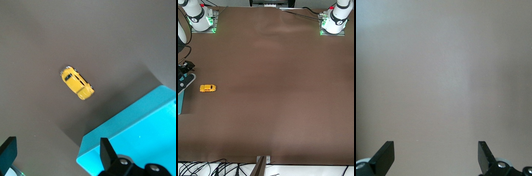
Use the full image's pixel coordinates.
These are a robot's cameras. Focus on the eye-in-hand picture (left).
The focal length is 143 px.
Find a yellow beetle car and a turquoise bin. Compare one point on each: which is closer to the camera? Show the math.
Yellow beetle car: pixel (77, 83), depth: about 40.5 cm
Turquoise bin: pixel (141, 136), depth: about 45.7 cm
Comparison: 40.5 < 45.7
Closer: yellow beetle car
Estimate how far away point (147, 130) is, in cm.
44.6
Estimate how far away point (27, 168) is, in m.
0.60
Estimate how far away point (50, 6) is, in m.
0.37
